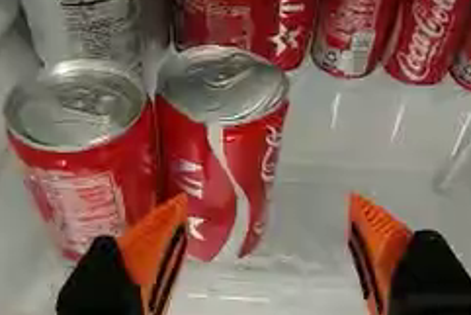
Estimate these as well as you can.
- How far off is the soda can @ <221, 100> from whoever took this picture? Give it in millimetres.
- Close to 200 millimetres.
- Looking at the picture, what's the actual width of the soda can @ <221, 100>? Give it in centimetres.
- Around 5.5 centimetres, I'd say.
